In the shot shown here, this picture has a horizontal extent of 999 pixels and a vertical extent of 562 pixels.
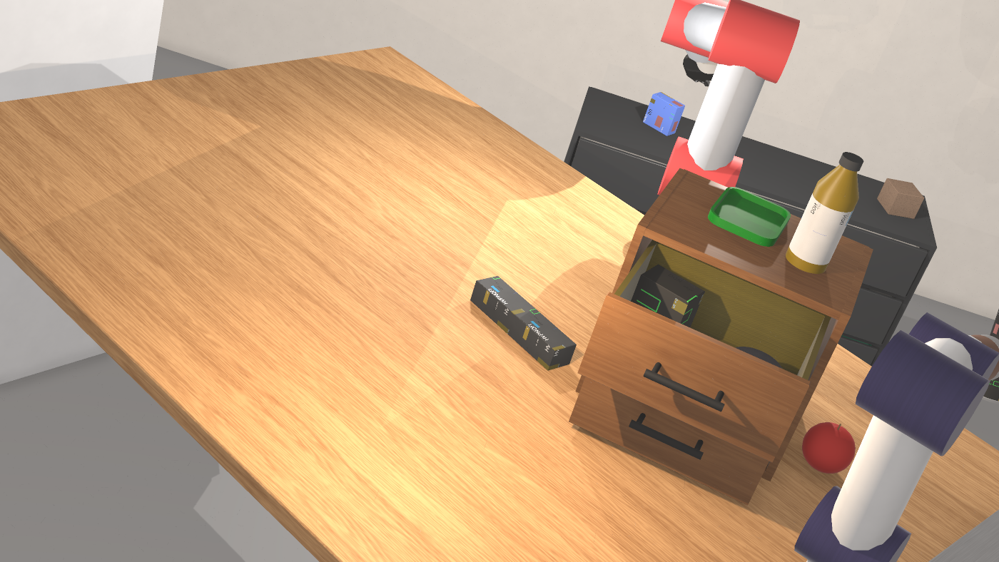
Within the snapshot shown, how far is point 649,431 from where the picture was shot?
1850 millimetres

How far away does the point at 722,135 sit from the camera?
2293 mm

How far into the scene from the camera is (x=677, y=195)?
6.529 ft

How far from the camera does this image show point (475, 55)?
178.83 inches

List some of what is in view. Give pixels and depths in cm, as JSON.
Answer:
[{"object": "bottle", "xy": [825, 217], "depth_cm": 185.1}]

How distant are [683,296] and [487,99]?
2.830 meters

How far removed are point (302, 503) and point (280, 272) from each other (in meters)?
0.514

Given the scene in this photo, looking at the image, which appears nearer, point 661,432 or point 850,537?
point 850,537

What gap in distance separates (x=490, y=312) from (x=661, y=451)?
15.12 inches

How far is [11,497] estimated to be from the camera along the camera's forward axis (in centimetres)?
277.7

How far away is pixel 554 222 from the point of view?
245.9 centimetres

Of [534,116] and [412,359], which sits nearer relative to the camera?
[412,359]

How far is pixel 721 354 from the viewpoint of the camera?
169.6 centimetres

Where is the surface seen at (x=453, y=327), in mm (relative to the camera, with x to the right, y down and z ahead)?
(-71, 71, 2085)

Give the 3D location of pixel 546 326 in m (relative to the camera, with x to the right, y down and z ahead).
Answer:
(0.072, 0.070, 2.083)

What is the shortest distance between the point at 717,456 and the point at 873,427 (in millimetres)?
427

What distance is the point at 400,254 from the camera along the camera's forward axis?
222.2 cm

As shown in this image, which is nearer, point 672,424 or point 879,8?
point 672,424
